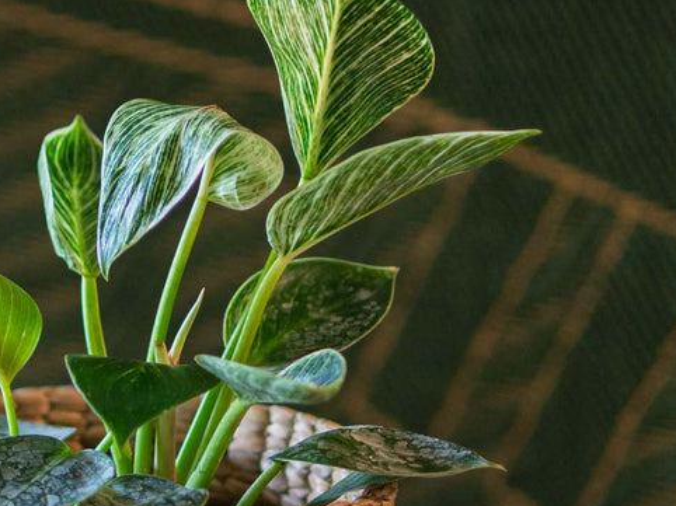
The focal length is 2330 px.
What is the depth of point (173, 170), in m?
0.756
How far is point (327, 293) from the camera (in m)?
0.778
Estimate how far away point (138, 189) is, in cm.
76.3
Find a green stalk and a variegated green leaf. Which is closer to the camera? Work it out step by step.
Green stalk: at (164, 424), depth ≈ 83.5 cm
Variegated green leaf: at (377, 182), depth ≈ 73.1 cm
Depths: 73.1 < 83.5
Answer: variegated green leaf
